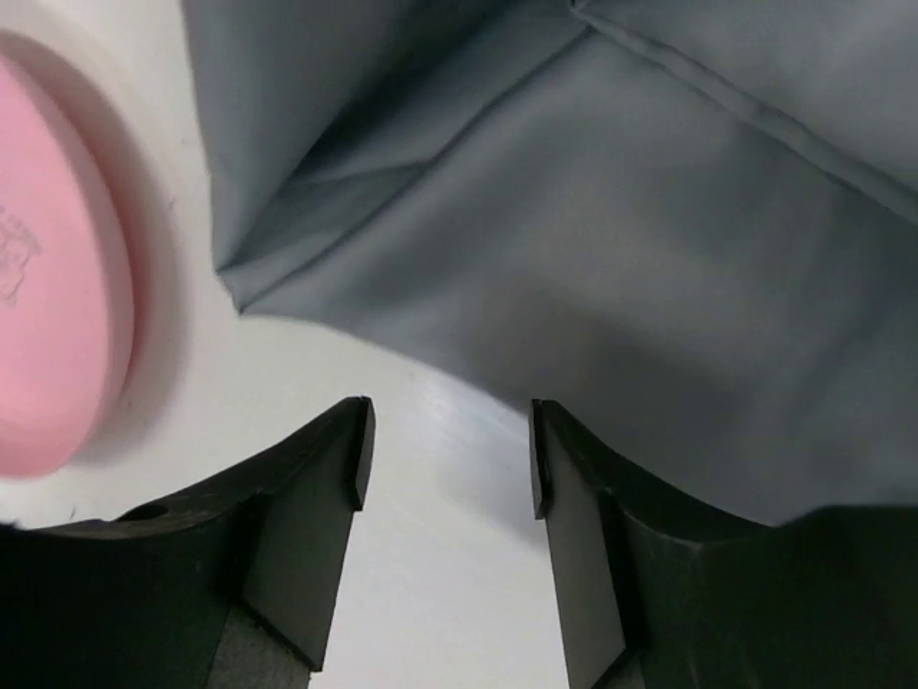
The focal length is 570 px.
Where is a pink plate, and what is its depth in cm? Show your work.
Location: (50, 317)
Opposite edges: (67, 119), (67, 461)
Apparent span = 461 − 119 = 342 px
True span ≈ 14.6 cm
Depth = focal length × true span ÷ apparent span = 570 × 14.6 ÷ 342 = 24.3 cm
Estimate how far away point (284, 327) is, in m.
0.216
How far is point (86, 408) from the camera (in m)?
0.268
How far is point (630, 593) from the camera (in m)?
0.065
